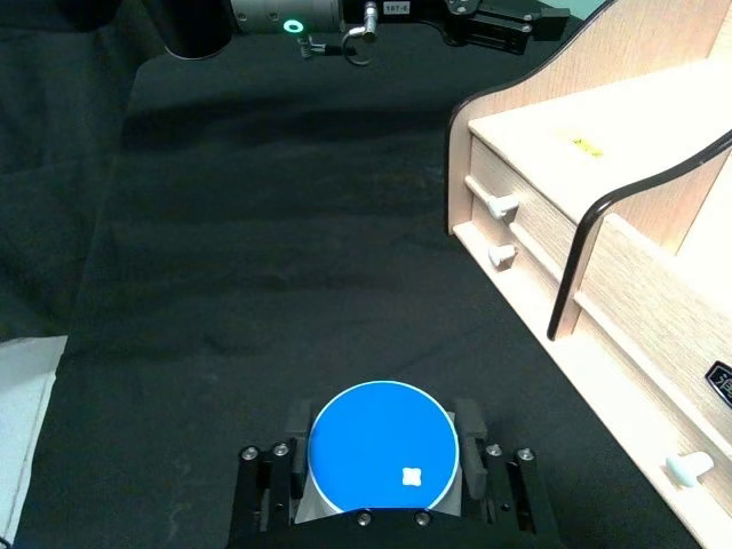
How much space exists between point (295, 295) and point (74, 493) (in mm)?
154

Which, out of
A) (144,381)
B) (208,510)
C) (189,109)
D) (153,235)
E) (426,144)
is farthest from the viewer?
(189,109)

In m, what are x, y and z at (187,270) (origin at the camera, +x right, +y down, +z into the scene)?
(-0.126, -0.003, 0.322)

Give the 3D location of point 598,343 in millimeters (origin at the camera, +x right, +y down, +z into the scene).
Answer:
(115, 34, 218)

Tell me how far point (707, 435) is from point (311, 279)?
22.0cm

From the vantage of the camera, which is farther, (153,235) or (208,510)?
(153,235)

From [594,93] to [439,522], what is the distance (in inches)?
10.49

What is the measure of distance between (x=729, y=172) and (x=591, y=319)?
8.2 cm

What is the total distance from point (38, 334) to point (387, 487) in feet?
3.580

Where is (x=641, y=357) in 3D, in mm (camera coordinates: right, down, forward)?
(115, 34, 184)

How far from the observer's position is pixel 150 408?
24.6 cm

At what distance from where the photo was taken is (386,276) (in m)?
0.297

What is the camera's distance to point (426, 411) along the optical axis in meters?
0.154

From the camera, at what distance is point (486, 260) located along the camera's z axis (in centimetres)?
29.0

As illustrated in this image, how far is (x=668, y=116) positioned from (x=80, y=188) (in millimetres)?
903

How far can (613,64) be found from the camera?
0.879 feet

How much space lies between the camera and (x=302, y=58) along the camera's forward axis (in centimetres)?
58.9

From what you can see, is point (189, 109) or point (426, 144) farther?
point (189, 109)

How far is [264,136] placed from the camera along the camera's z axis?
45.2cm

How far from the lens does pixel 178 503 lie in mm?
208

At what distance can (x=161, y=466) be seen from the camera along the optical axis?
0.728 feet

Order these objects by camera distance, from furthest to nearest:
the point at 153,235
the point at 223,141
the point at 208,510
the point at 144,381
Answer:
the point at 223,141, the point at 153,235, the point at 144,381, the point at 208,510

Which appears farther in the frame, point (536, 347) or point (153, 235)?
point (153, 235)
